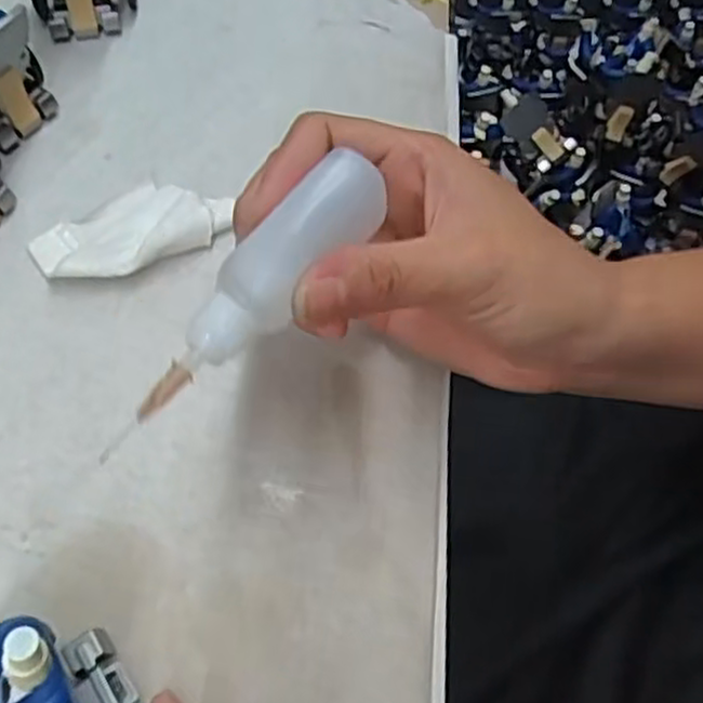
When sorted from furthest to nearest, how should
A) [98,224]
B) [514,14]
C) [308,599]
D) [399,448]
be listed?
[514,14], [98,224], [399,448], [308,599]

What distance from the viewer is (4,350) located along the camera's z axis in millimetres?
273

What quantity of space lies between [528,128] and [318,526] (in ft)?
1.37

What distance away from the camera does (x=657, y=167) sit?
0.57m

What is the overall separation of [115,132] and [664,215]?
0.42 metres

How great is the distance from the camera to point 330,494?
0.834 ft

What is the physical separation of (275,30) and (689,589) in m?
0.29

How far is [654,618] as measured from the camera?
0.32 m

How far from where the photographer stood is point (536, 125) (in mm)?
578

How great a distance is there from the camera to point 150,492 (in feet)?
0.82

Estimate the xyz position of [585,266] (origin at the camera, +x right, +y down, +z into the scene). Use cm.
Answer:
(6.9, -2.5, 24.0)

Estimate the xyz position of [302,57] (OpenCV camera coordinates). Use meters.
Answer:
(-0.023, -0.134, 0.355)

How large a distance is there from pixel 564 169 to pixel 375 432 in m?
0.38

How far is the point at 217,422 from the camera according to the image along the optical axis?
10.39 inches

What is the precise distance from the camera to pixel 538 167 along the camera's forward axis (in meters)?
0.58

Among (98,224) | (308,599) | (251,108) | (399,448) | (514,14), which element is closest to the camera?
(308,599)

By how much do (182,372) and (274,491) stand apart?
6.4 cm

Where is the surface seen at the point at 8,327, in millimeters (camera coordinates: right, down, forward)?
(-123, -9, 277)

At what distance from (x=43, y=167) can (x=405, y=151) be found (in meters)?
0.17

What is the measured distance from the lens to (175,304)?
284mm

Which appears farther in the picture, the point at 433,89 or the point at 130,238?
the point at 433,89

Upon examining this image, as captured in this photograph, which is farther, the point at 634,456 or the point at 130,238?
the point at 634,456

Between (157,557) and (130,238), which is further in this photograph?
(130,238)
